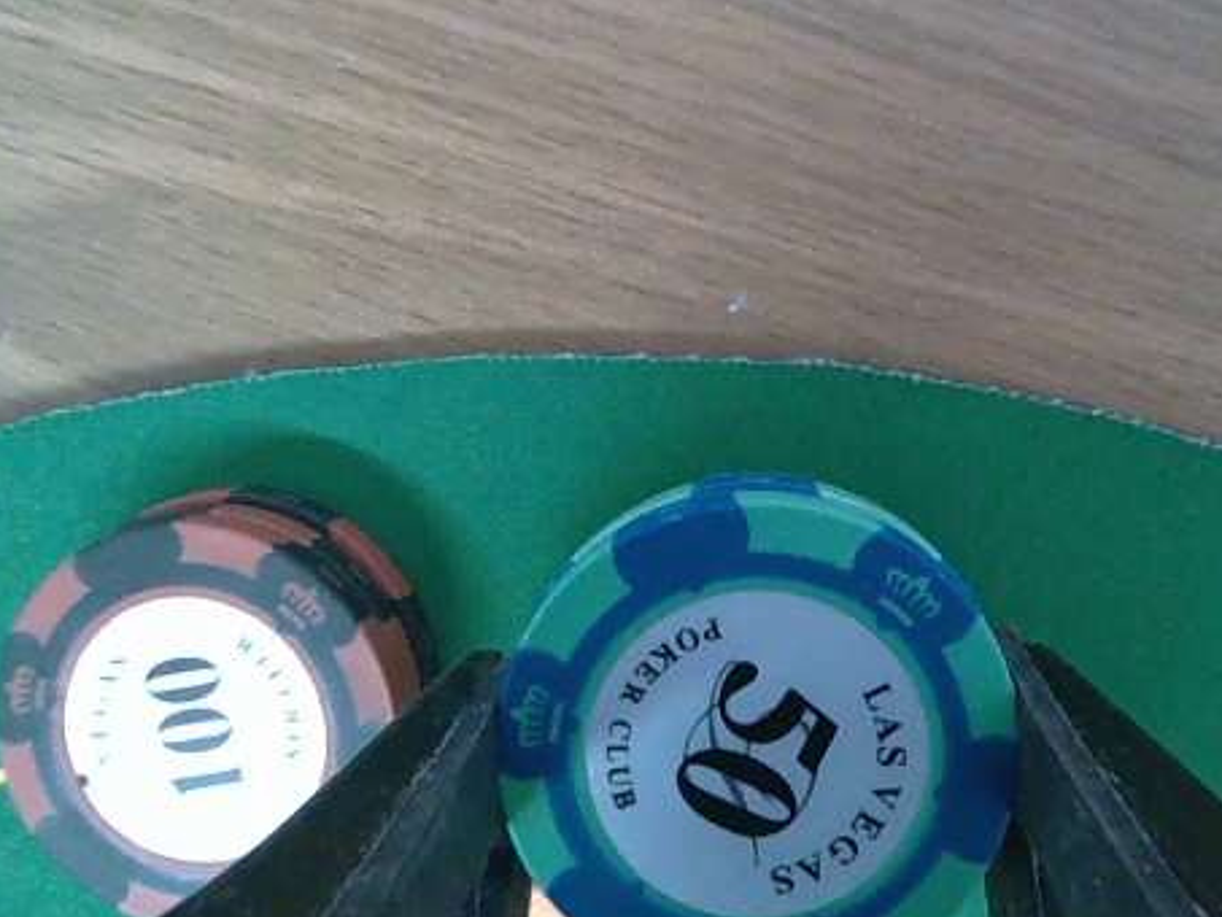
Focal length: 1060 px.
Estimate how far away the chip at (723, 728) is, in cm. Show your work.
True size ≈ 3.8 cm
Edge pixels: (500, 728), (1012, 728)
Size in pixels = 1012 - 500 = 512 px
Distance = focal length · true size / size in pixels = 1060 · 3.8 / 512 = 7.9 cm
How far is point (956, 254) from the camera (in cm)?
10.0
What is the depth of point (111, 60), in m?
0.106
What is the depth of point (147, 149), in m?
0.107
